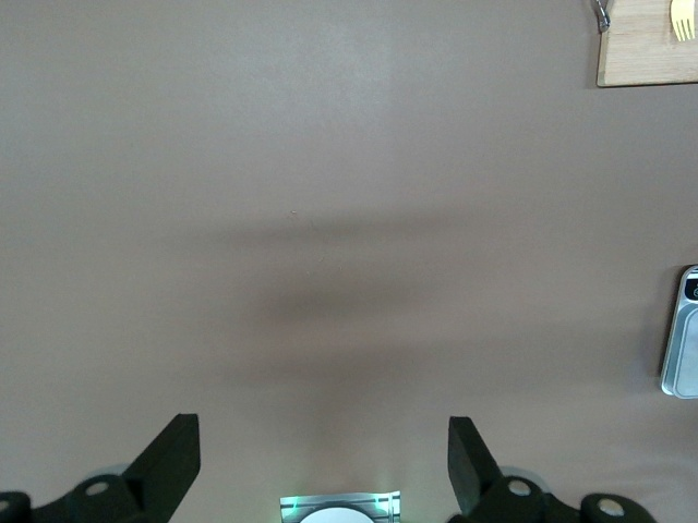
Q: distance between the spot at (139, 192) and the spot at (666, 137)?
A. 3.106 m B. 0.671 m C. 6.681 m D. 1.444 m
B
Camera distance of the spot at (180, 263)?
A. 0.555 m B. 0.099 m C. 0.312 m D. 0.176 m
A
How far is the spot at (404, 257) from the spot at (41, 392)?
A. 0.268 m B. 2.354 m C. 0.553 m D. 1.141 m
C
